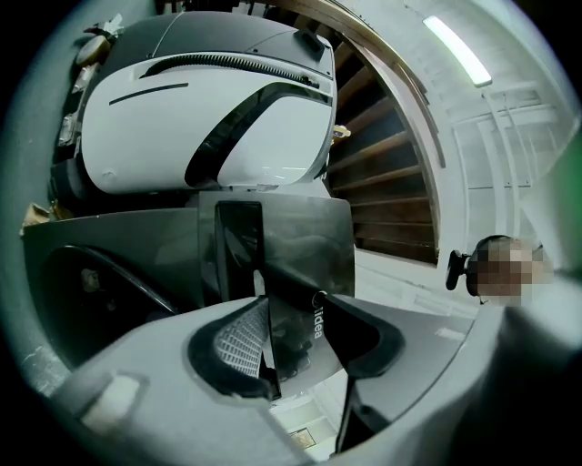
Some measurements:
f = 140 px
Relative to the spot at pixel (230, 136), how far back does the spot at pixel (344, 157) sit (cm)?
104.0
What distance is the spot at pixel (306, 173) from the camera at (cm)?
48.3
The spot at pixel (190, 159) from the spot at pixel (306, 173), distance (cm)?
37.4
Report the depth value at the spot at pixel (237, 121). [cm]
28.7
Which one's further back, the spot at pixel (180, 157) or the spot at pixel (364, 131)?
spot at pixel (364, 131)
